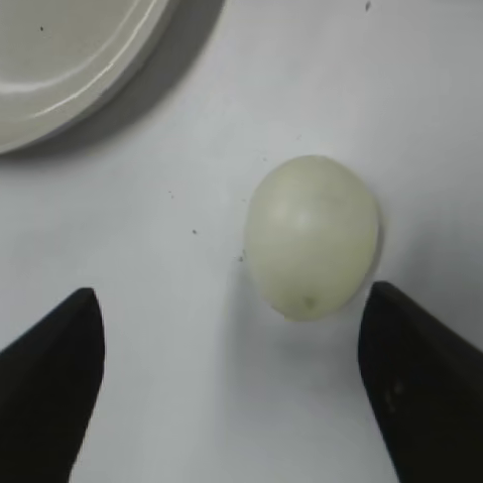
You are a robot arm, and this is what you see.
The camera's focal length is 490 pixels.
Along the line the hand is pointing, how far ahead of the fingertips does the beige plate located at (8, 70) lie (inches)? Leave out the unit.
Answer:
4.6
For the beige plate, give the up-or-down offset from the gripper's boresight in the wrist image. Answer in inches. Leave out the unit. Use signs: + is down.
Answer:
-1.8
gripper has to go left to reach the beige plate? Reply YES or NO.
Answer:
YES
